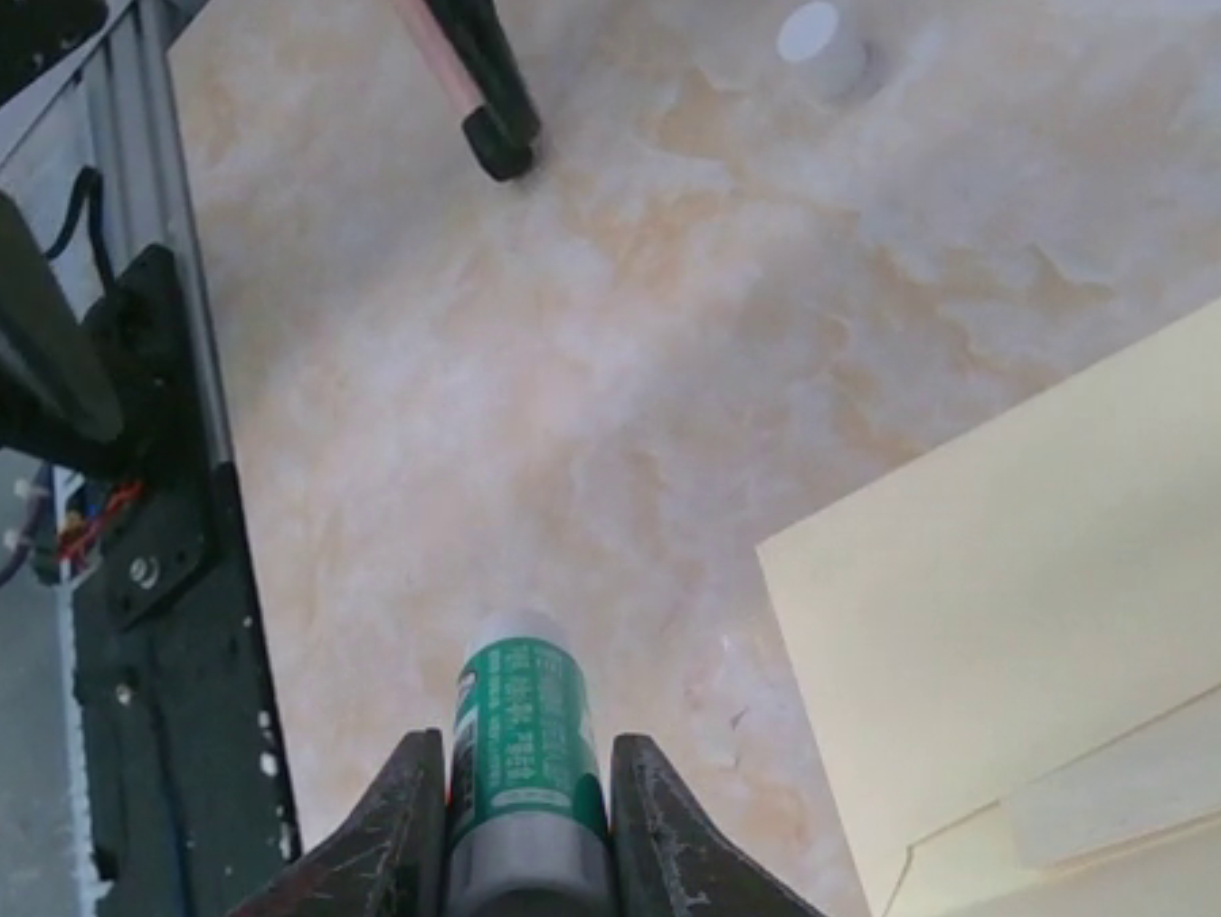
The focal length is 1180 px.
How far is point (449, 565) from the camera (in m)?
0.411
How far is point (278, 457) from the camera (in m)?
0.493
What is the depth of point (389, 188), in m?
0.489
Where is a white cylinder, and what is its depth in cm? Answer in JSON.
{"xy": [823, 50], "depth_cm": 34.0}
